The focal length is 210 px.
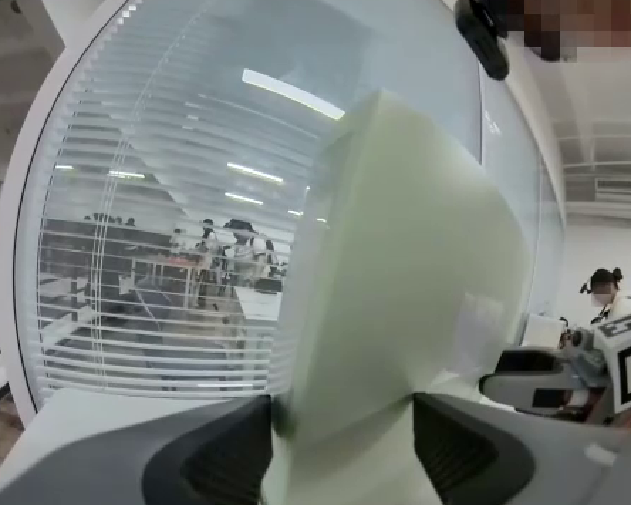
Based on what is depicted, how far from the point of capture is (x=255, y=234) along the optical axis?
1.195ft

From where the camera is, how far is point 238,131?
347 mm

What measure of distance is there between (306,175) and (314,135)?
0.085 meters

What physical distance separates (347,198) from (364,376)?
0.211 ft

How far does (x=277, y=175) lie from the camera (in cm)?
37.9

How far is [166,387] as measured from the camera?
0.281 m

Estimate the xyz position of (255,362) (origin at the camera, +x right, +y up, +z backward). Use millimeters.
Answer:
(-116, -196, -356)

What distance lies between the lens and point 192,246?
1.062 ft

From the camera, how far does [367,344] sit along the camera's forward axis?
7.1 cm

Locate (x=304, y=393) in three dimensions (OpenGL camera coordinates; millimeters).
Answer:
(-5, -47, -63)

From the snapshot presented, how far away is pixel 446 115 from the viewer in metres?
0.570

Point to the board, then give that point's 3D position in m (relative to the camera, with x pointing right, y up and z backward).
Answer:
(383, 305), at (0.024, -0.018, -0.072)

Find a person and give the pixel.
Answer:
(603, 296)

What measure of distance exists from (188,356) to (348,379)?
35.2 centimetres

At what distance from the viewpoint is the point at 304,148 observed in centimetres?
39.6

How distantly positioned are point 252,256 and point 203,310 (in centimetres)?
12.0

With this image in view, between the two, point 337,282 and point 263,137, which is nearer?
point 337,282

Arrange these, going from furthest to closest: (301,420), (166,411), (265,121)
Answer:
(265,121)
(166,411)
(301,420)
